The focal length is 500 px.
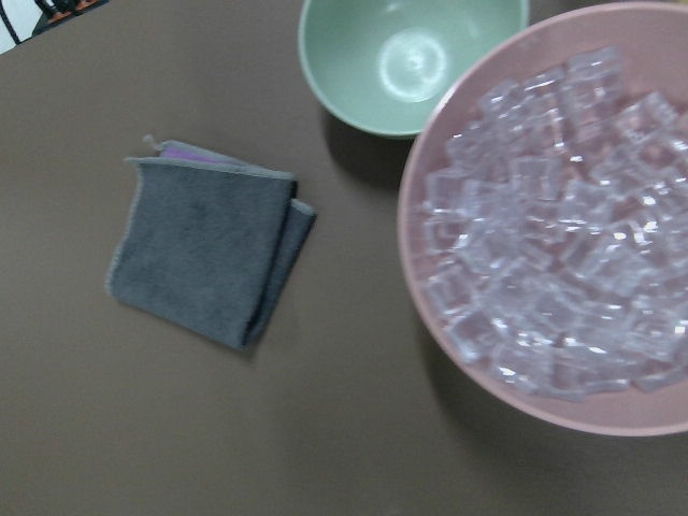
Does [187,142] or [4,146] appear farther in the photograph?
[4,146]

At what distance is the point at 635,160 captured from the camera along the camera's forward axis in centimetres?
27.4

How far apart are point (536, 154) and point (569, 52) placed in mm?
57

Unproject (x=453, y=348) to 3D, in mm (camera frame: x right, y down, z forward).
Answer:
(53, 45, 243)

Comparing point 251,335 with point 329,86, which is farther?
point 251,335

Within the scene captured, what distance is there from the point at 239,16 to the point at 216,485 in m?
0.355

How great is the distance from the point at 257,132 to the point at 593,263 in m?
0.248

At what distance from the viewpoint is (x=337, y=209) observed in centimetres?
35.8

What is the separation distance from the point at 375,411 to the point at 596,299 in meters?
0.158

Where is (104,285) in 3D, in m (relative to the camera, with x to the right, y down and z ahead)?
(-0.189, 0.023, 0.390)

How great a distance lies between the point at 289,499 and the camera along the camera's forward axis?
13.64 inches

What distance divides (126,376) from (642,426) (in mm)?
340

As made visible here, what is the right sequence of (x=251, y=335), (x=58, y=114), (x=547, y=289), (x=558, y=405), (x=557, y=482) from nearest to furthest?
1. (x=558, y=405)
2. (x=547, y=289)
3. (x=557, y=482)
4. (x=251, y=335)
5. (x=58, y=114)

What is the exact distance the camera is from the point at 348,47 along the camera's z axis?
14.09 inches

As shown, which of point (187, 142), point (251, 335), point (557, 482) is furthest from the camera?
point (187, 142)

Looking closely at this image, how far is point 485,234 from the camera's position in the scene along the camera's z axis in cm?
27.7

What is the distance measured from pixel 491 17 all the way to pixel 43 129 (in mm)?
369

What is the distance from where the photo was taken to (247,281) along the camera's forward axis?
36.1 centimetres

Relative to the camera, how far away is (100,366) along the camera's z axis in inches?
15.17

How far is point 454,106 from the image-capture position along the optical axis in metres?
0.269

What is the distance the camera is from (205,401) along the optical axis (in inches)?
14.37

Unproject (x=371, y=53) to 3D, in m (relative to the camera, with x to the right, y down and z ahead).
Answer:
(0.019, -0.149, 0.366)

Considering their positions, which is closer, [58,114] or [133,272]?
[133,272]
